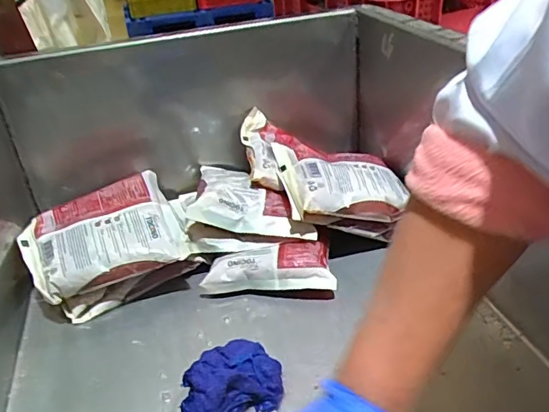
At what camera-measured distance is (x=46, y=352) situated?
49.9 centimetres

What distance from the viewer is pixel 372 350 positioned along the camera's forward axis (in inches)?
13.00

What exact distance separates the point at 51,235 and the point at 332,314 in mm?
313

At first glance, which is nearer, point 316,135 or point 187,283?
point 187,283

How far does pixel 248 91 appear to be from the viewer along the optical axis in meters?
0.802

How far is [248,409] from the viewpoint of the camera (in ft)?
1.405

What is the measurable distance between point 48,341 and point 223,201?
23.1 cm

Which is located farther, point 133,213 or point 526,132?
point 133,213

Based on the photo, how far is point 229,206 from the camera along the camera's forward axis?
0.578 meters

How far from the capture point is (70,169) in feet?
2.401

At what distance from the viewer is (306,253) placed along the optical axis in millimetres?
549

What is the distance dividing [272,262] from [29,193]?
13.15 inches

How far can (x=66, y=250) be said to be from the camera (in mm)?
530

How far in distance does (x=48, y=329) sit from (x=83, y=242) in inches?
3.76

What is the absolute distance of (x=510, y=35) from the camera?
27.3 cm

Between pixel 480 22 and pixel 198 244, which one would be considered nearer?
pixel 480 22

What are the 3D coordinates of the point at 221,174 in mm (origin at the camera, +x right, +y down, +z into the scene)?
(-68, -41, 658)

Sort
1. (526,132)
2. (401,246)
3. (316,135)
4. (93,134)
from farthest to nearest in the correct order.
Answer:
(316,135) → (93,134) → (401,246) → (526,132)

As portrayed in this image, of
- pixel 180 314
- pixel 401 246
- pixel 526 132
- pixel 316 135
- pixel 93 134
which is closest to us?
pixel 526 132

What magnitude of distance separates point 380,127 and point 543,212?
43.1cm

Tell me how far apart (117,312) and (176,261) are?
84 mm

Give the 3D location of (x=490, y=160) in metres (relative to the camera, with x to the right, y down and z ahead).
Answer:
(0.121, -0.025, 0.285)

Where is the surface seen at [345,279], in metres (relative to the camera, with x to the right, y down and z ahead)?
(0.079, 0.082, 0.566)
